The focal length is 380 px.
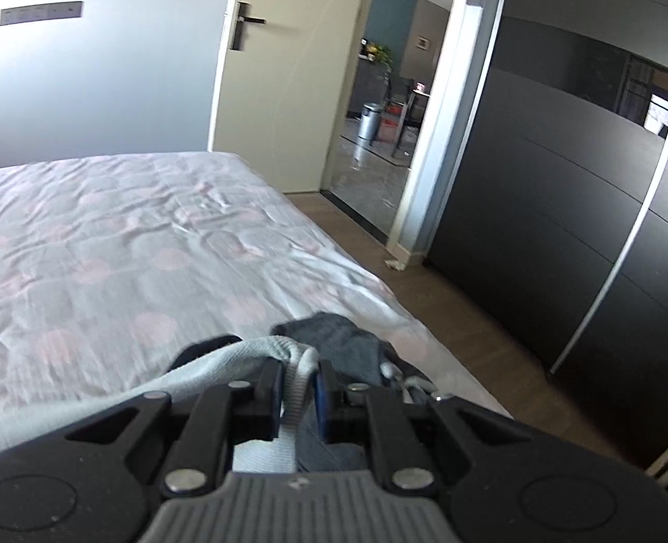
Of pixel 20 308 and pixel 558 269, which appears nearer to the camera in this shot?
pixel 20 308

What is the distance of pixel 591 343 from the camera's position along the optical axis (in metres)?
1.19

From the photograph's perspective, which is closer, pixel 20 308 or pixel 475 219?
pixel 20 308

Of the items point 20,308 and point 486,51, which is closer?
point 20,308

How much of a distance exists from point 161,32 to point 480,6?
57.45 inches

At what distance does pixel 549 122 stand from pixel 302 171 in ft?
4.88

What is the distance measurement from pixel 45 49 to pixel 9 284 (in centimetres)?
150.3

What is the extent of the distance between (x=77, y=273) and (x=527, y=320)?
1528 mm

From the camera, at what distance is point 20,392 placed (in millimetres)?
357

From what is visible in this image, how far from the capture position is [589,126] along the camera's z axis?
42.70 inches

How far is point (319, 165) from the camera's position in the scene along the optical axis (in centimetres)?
236.5

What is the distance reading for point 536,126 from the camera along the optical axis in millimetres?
1275

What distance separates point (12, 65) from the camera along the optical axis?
114.3cm

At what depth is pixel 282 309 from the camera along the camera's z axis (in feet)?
2.09

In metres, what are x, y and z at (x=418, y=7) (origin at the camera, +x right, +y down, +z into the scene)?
(1.433, -4.147, 4.989)

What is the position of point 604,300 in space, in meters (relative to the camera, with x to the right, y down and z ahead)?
(0.969, 0.099, 1.135)

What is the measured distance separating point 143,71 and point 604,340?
2288 millimetres

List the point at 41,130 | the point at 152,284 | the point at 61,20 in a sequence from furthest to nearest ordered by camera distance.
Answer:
1. the point at 41,130
2. the point at 61,20
3. the point at 152,284

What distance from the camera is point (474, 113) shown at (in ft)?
4.96

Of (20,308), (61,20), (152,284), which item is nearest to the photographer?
(20,308)

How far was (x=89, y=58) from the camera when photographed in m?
1.36

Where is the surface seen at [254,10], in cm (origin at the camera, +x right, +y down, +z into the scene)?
(-35.8, -128.4, 155.7)

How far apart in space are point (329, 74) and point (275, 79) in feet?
1.13
